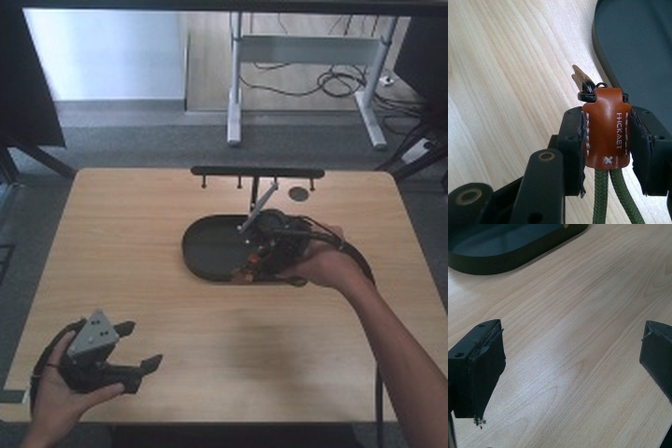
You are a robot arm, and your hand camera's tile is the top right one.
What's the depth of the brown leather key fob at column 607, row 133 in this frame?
about 8.2 cm
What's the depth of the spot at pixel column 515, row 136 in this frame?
about 24.8 cm
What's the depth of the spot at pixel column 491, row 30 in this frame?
about 25.9 cm
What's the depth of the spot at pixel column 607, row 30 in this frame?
about 25.4 cm
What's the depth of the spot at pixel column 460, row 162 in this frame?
about 24.9 cm
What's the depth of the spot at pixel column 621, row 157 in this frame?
about 8.3 cm
